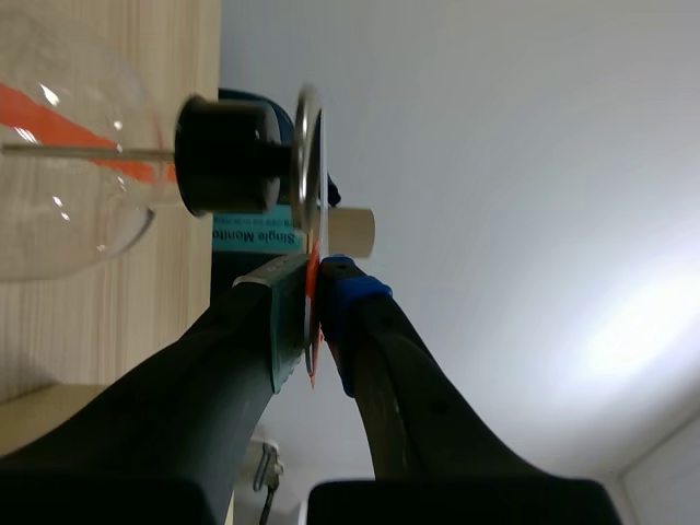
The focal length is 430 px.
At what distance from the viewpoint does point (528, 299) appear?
4.416 feet

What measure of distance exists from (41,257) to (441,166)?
93.5 centimetres

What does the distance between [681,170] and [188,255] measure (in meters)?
1.158

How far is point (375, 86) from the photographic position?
0.939 metres

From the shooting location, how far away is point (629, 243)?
1.183m

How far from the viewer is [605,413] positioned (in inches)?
70.85

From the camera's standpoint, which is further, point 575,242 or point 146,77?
point 575,242

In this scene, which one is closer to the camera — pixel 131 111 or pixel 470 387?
pixel 131 111

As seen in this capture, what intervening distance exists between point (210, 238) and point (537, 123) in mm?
810

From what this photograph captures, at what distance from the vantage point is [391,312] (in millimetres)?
95

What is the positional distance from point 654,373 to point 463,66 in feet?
4.597

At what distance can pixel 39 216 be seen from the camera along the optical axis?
0.233m

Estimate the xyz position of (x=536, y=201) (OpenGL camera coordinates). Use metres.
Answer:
(0.468, 0.151, -1.109)

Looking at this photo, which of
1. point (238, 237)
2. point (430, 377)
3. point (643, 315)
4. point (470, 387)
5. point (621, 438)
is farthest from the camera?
point (621, 438)

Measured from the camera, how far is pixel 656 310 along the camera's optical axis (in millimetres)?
1352

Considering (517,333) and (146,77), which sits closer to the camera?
(146,77)

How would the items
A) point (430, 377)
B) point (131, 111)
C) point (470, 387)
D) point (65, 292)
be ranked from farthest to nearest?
point (470, 387), point (131, 111), point (65, 292), point (430, 377)

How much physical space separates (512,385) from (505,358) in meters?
0.194

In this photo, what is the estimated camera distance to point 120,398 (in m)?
0.064

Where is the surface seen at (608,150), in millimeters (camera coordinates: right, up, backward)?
(602, 262, -1012)

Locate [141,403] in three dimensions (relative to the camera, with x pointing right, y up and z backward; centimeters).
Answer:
(-3.2, -2.1, -6.3)

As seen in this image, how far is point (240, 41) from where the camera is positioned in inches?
34.69

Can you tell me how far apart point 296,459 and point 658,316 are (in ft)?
5.774
